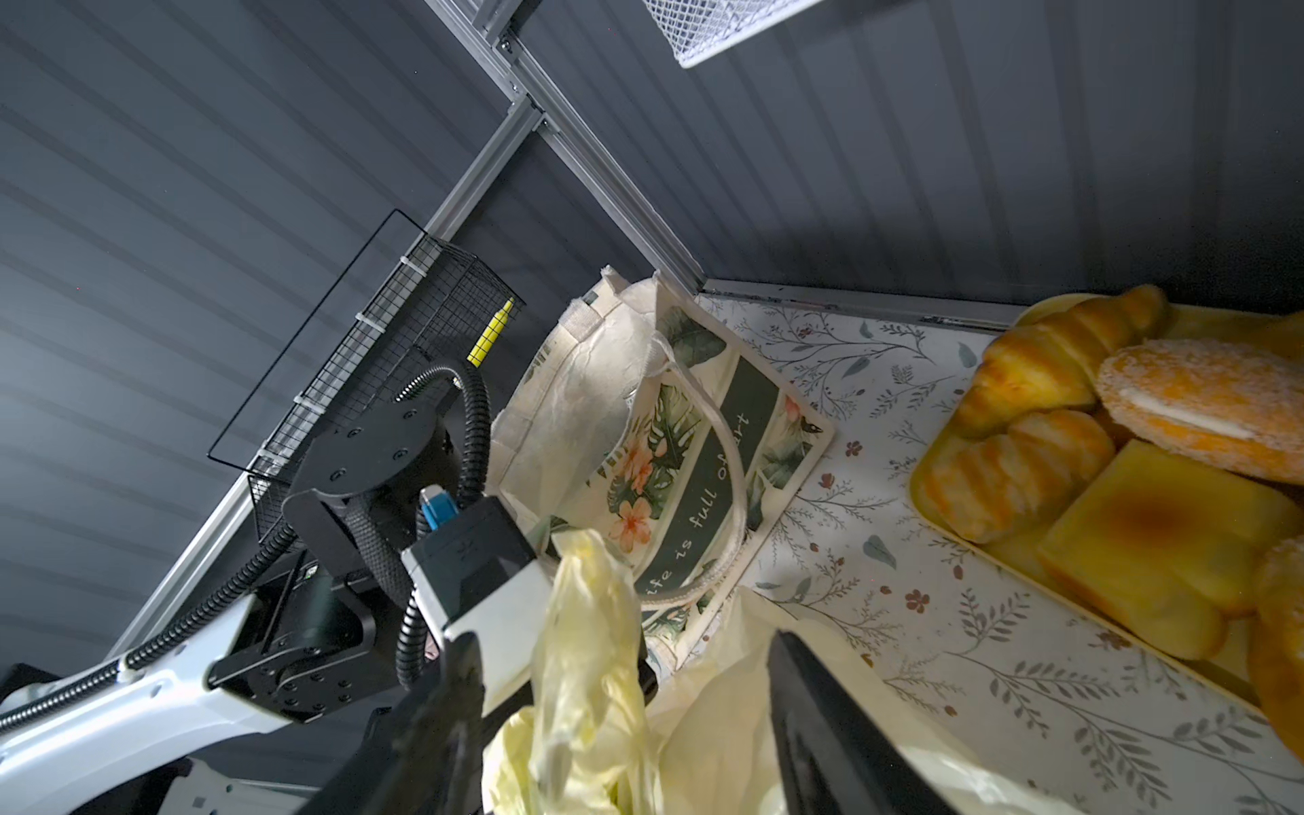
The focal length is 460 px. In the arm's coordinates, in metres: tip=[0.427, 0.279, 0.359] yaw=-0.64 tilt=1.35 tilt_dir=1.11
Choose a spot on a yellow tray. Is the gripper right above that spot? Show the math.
Yellow tray: at (1012, 555)
Where the gripper would land: below the picture
Error right in the picture ≈ 0.089 m
Error up in the picture ≈ 0.131 m
Picture right, in the arm's axes = (cos(yaw), sin(yaw)) = (cos(-0.64), sin(-0.64)) = (0.802, -0.597)
Picture up, in the arm's axes = (-sin(yaw), cos(yaw)) = (0.597, 0.802)
Move = error right × picture right + error up × picture up = 0.089 × (0.802, -0.597) + 0.131 × (0.597, 0.802) = (0.150, 0.052) m
New position = tip + move = (0.427, 0.279) + (0.150, 0.052) = (0.577, 0.331) m
Distance to move = √(0.150² + 0.052²) = 0.159 m
Lined up (within 0.02 m)? 0.159 ≥ 0.02, so no
